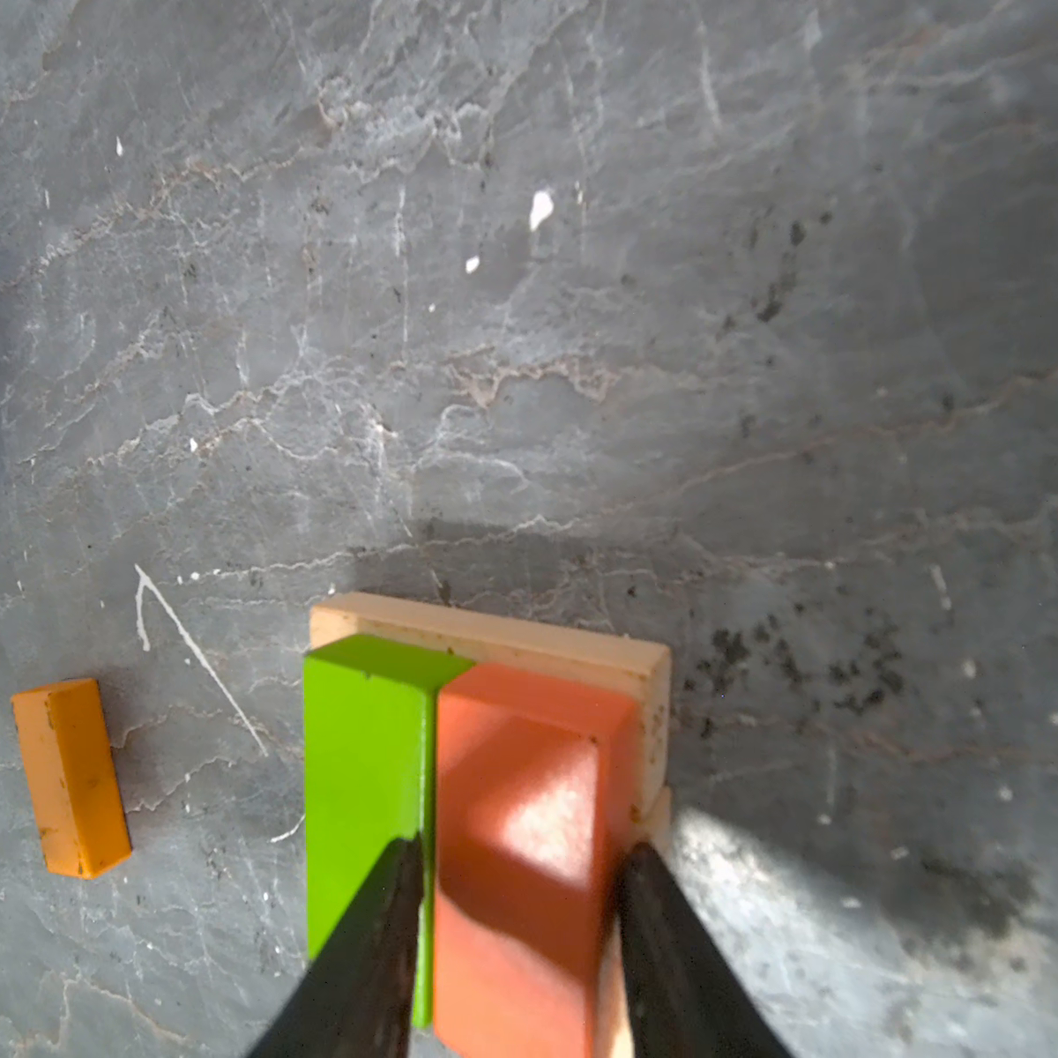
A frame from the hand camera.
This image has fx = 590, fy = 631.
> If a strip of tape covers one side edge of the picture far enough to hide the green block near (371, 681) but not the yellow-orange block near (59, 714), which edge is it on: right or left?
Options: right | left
right
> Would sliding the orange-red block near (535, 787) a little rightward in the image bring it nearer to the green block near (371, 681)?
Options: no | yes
no
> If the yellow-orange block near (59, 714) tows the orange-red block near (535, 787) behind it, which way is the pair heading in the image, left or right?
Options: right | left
left
